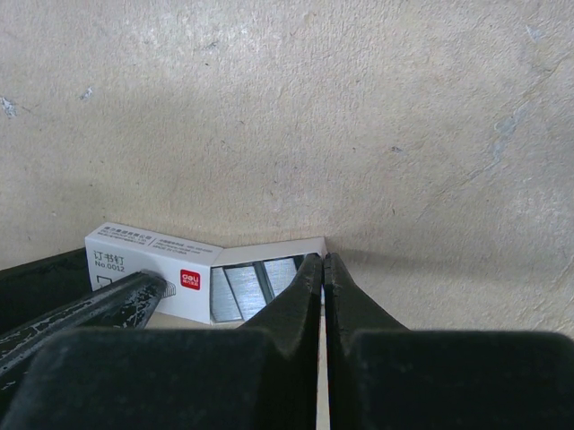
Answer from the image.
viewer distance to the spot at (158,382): 3.3 centimetres.
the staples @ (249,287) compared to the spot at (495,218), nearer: The spot at (495,218).
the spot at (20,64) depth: 15.6 centimetres.
